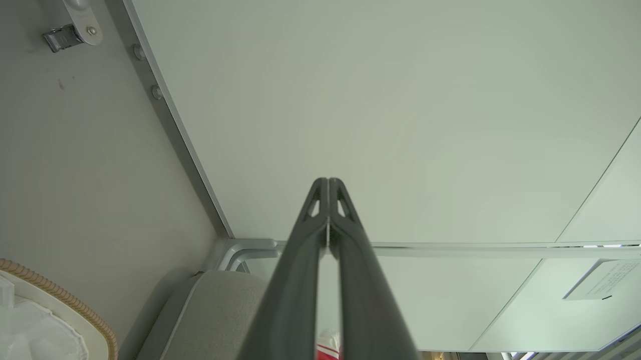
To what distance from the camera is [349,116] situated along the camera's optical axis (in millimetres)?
576

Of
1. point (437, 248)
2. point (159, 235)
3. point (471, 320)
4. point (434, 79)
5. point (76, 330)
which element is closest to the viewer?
point (76, 330)

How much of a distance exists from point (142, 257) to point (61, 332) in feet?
0.900

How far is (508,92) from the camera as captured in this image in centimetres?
49.6

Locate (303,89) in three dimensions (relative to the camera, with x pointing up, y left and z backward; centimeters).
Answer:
(18.7, 3.7, -55.1)

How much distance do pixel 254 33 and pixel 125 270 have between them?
0.594 m

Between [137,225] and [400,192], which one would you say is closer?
[137,225]

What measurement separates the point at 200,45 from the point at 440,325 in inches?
54.29

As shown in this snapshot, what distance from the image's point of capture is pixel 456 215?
71.2 cm

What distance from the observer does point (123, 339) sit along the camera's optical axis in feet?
1.685

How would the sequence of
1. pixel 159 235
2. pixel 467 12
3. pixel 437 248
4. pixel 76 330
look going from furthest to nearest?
pixel 437 248
pixel 159 235
pixel 467 12
pixel 76 330

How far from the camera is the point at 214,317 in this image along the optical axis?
0.579 m

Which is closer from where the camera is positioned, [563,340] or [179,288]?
[179,288]

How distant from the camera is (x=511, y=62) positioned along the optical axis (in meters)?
0.463

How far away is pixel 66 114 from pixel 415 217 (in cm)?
85.1

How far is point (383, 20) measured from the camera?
0.456 m

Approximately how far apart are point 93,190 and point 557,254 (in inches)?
48.56

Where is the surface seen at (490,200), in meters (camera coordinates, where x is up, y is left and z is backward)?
(-0.077, -0.471, -0.663)

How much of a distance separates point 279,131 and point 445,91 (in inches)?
15.35

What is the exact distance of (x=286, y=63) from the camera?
0.521 m

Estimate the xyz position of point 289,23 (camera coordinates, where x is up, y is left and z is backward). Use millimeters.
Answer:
(295, 61, -476)

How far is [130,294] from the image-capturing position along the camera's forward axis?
540 millimetres

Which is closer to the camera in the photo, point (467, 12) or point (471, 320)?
point (467, 12)
